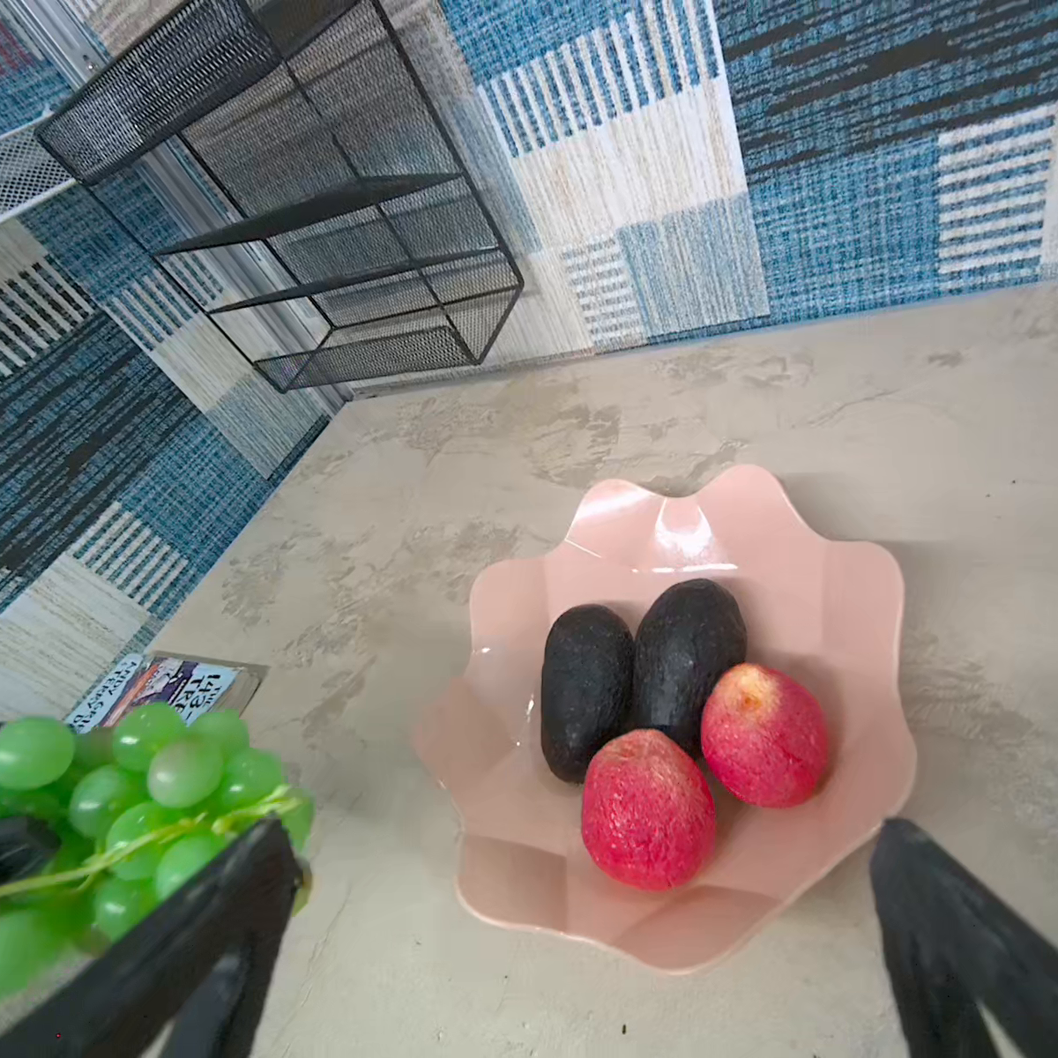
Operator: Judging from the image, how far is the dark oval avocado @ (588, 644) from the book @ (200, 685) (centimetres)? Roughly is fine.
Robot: 39 cm
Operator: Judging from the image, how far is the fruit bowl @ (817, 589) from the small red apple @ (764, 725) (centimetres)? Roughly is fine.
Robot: 9 cm
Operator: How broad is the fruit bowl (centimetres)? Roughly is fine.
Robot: 24 cm
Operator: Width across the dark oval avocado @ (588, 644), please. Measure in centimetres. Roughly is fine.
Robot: 5 cm
